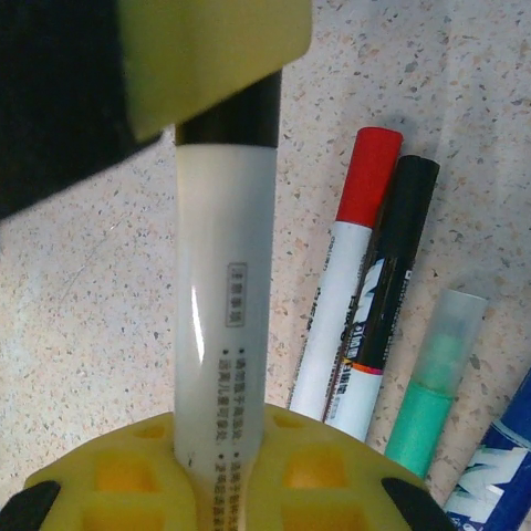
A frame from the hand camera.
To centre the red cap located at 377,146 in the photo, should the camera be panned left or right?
right
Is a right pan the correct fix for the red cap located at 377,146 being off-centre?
yes
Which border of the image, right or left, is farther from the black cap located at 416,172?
left
